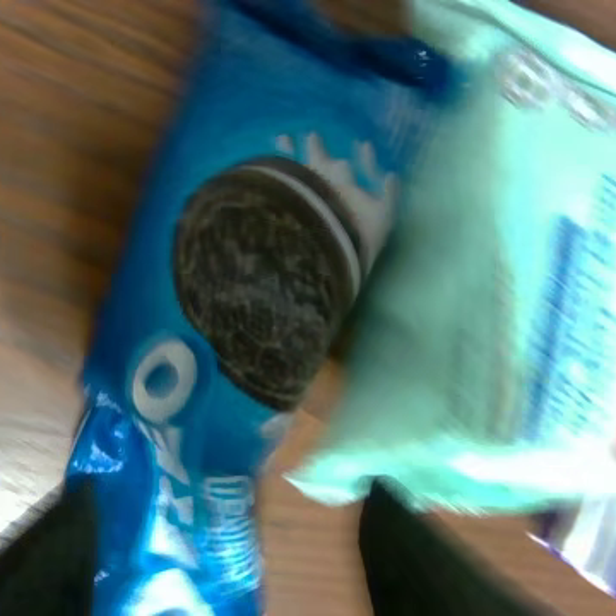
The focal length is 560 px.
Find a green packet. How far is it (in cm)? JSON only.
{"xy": [526, 319], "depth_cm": 11.1}
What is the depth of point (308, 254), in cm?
10.3
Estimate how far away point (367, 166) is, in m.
0.107
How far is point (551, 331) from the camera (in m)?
0.112
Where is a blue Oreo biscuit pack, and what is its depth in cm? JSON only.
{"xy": [264, 219], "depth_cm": 10.2}
